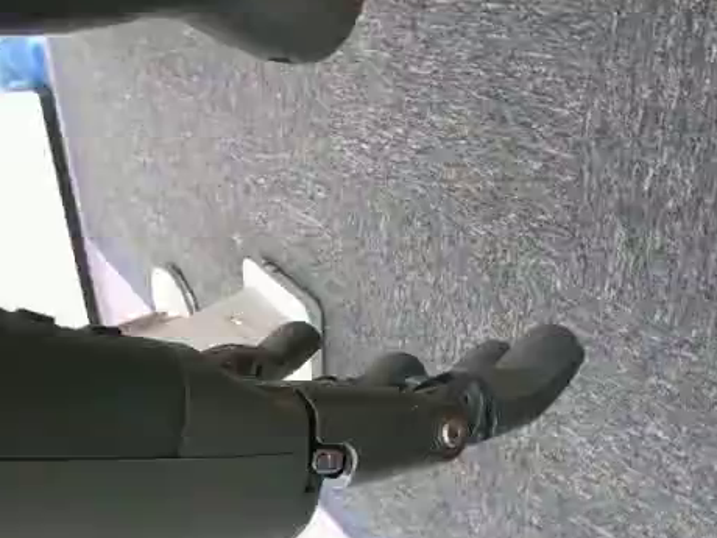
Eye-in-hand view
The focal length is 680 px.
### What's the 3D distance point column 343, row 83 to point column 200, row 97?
21.6 inches

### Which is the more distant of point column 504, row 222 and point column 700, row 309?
Point column 504, row 222

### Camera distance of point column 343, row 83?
39.0 inches

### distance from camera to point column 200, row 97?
56.5 inches

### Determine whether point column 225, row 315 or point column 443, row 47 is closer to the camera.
Point column 443, row 47

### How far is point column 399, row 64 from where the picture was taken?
34.7 inches

